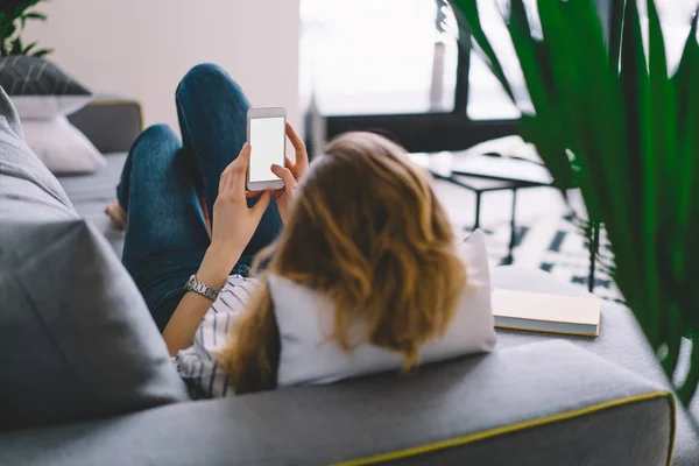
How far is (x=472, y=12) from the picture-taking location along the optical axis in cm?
66

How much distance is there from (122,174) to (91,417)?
1248 mm

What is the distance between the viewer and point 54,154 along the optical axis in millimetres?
2420

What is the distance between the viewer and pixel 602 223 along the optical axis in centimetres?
71

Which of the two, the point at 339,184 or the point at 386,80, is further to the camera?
the point at 386,80

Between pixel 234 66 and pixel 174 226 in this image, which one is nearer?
pixel 174 226

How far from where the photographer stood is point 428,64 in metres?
4.50

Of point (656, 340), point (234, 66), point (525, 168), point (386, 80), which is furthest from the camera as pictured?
point (386, 80)

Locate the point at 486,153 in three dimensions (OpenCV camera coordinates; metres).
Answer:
(0.40, -0.24, 2.35)

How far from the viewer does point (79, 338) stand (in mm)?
782

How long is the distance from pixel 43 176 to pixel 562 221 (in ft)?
9.23

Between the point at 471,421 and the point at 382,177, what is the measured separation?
26 cm

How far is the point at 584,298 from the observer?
4.97 feet

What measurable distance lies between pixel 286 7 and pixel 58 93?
1564mm

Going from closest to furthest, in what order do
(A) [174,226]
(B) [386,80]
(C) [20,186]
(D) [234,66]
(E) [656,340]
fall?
(E) [656,340] < (C) [20,186] < (A) [174,226] < (D) [234,66] < (B) [386,80]

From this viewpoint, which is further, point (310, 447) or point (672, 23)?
point (672, 23)

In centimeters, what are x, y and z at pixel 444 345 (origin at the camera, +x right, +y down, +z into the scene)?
(11, 13, 90)

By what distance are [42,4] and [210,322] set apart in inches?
108

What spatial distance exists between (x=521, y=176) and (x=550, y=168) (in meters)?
2.05

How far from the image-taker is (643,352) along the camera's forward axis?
4.33 feet

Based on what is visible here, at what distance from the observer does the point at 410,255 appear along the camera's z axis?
825mm

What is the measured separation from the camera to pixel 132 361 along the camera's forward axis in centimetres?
82

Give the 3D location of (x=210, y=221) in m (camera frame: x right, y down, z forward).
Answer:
(-0.34, -0.03, 1.96)
